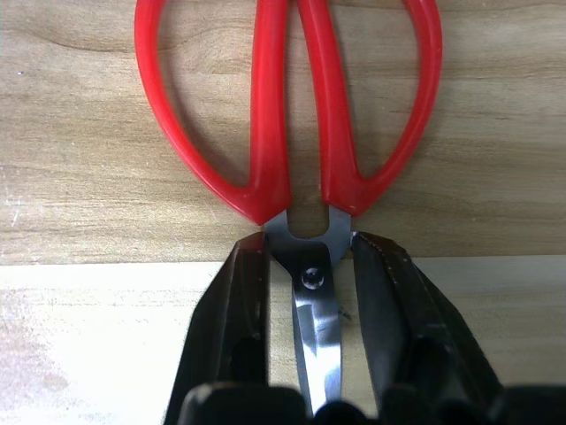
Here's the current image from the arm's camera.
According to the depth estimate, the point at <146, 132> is 10.4 centimeters from the camera.
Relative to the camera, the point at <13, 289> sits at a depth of 10.8 centimeters.
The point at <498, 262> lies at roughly 11.8 centimeters from the camera.
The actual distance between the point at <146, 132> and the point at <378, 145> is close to 7.1 centimeters.
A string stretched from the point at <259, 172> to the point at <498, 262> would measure 8.7 centimeters.
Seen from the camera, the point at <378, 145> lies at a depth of 10.8 centimeters.
